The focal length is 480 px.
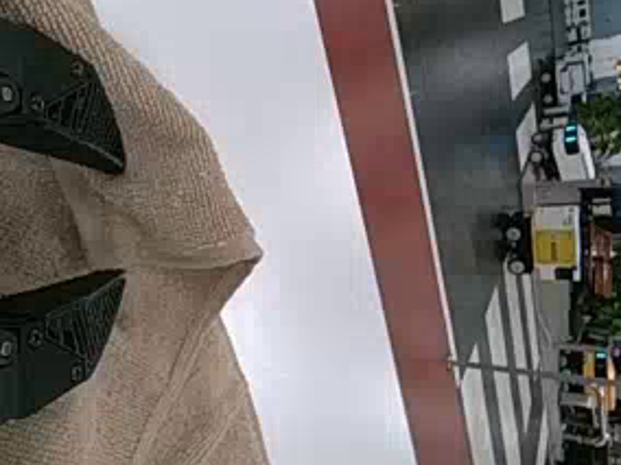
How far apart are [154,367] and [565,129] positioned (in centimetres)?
759.1

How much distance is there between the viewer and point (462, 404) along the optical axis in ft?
11.943

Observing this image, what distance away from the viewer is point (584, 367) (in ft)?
25.231

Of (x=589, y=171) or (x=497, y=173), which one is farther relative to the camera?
(x=589, y=171)

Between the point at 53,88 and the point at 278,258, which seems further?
the point at 278,258

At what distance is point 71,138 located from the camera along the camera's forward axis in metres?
0.159

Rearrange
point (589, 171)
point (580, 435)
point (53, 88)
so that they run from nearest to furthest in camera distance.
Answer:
1. point (53, 88)
2. point (589, 171)
3. point (580, 435)

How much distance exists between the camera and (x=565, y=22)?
12.513 m

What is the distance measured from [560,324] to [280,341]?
9.251 m

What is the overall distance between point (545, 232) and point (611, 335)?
19.468ft

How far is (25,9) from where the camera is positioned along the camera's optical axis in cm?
16.7

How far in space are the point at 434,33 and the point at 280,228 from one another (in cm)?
356.2

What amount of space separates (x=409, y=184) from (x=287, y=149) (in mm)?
2645

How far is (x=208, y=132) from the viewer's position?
0.914ft

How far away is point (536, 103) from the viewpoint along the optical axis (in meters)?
7.816

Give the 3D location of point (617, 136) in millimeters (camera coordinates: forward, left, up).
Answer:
(7658, -4870, 1536)

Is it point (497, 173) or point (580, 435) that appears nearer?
point (497, 173)

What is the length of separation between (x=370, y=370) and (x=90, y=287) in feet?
1.072

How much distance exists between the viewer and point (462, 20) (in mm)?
4140

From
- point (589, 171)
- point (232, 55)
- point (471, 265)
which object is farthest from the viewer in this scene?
point (589, 171)

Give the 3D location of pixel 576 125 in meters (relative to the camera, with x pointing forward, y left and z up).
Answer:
(6.698, -3.693, 1.500)

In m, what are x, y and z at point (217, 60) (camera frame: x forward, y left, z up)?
(0.286, 0.057, 0.106)

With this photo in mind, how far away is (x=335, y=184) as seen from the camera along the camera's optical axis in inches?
15.60
